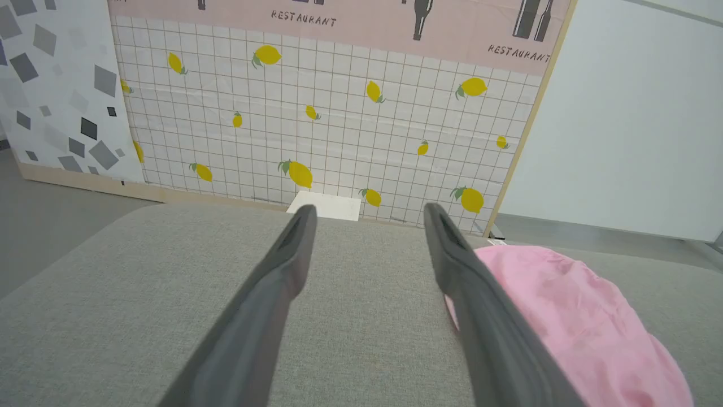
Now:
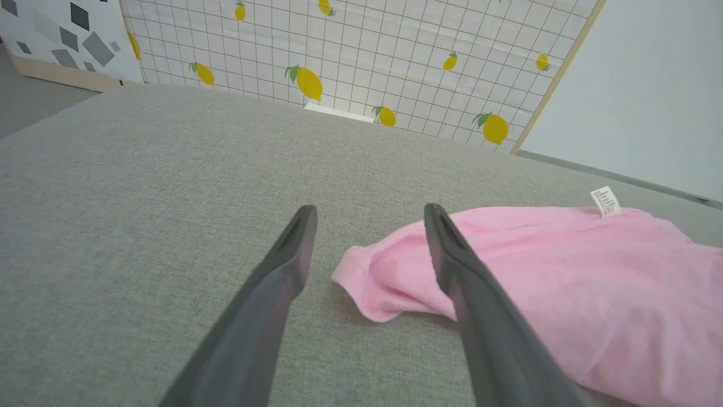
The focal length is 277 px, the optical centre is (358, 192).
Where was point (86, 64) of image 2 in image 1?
[90, 168]
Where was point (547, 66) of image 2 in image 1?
[506, 145]
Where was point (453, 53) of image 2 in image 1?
[424, 141]
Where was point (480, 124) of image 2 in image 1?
[457, 197]
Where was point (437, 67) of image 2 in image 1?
[412, 153]
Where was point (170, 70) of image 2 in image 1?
[171, 170]
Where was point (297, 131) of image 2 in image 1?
hidden
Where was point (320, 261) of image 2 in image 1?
[327, 381]
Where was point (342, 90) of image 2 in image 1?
[330, 177]
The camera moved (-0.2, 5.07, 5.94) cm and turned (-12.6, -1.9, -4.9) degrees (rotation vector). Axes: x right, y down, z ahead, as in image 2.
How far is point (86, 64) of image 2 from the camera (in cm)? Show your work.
In image 1: (90, 168)
Lens distortion: too large to triangulate
Estimated depth ≈ 88.3 cm
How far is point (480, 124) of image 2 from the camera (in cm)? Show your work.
In image 1: (457, 197)
Lens distortion: small
Corrected for the turn = (457, 197) rotated by (12.6, 1.9, 4.9) degrees = (471, 144)
Disparity in y = 144 - 124 = 20 px
Pixels from centre = 144 - 192 = -48 px
Depth = (focal length × move down - pixels from centre × move ahead) / disparity = (277 × 5.07 - (-48) × 5.94) / 20 = (1404.39 - (-285.12)) / 20 = 1689.51 / 20 = 84.5 cm
